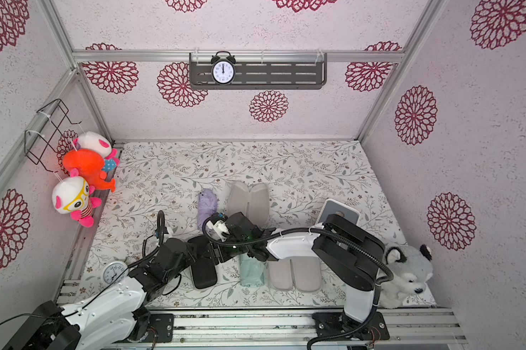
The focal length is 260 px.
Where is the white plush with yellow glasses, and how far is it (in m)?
(71, 195), 0.810 m
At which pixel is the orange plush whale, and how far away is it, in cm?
(82, 160), 91.4 cm
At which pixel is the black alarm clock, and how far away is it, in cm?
(223, 63), 90.9 cm
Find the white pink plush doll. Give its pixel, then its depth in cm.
(92, 141), 95.5 cm
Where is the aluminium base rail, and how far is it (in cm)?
(355, 322), 64.5 cm
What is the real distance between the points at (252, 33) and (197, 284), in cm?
84.1
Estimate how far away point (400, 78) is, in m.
1.002
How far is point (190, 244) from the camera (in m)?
0.894
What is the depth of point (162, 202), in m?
1.035
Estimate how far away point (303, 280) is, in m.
0.832
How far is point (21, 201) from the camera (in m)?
0.741
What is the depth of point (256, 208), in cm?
100.7
